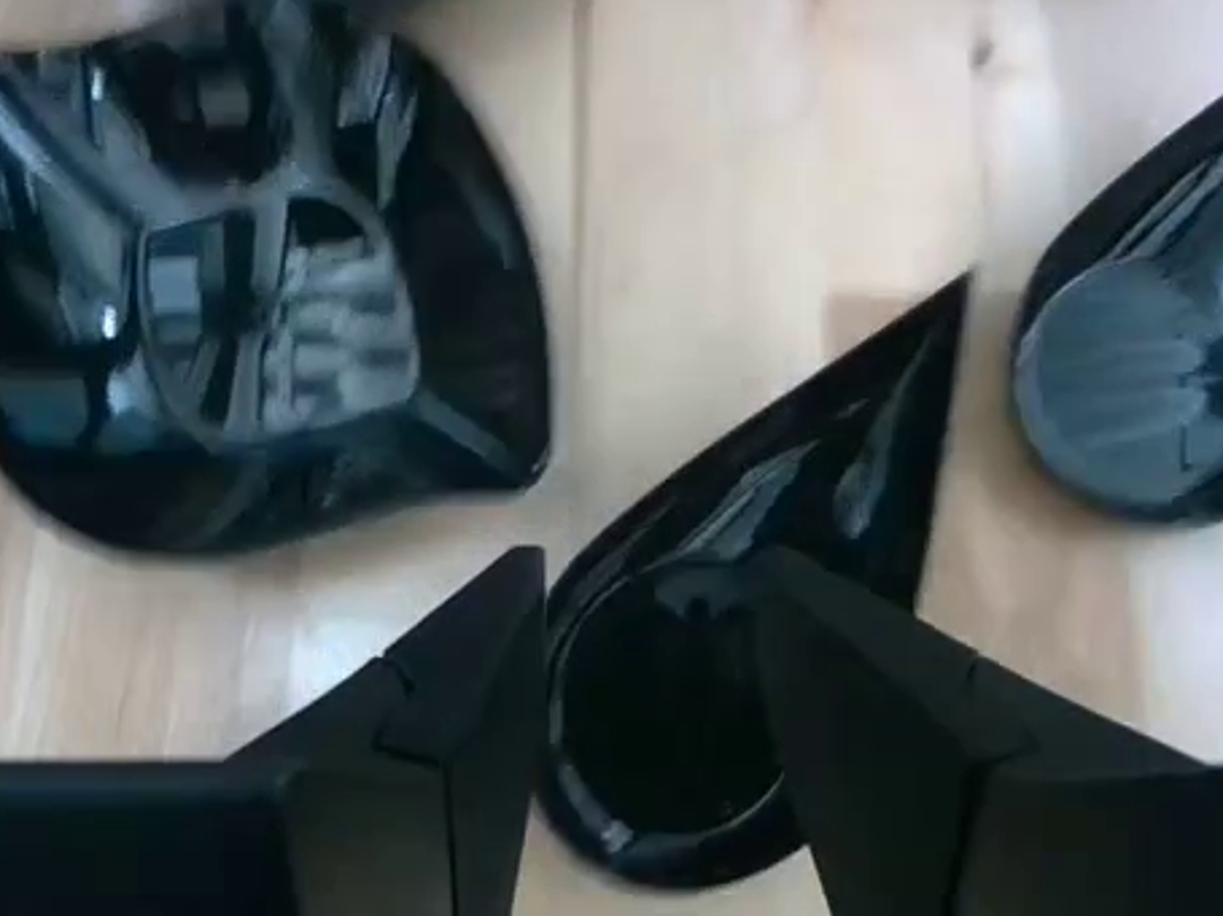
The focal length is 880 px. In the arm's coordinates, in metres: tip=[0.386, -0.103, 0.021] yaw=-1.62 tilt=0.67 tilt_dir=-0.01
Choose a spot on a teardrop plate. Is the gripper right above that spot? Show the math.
Teardrop plate: at (672, 709)
Where the gripper would land: (648, 612)
Gap right in the picture ≈ 0.004 m
Gap up in the picture ≈ -0.014 m
Picture right, in the arm's axes = (cos(yaw), sin(yaw)) = (cos(-1.62), sin(-1.62)) = (-0.049, -0.999)
Picture up, in the arm's axes = (-sin(yaw), cos(yaw)) = (0.999, -0.049)
Move = gap right × picture right + gap up × picture up = 0.004 × (-0.049, -0.999) + (-0.014) × (0.999, -0.049) = (-0.014, -0.003) m
Target = tip + move = (0.386, -0.103) + (-0.014, -0.003) = (0.372, -0.106) m
Length of the move = √((-0.014)² + (-0.003)²) = 0.014 m
Lined up (within 0.02 m)? 0.014 < 0.02, so yes
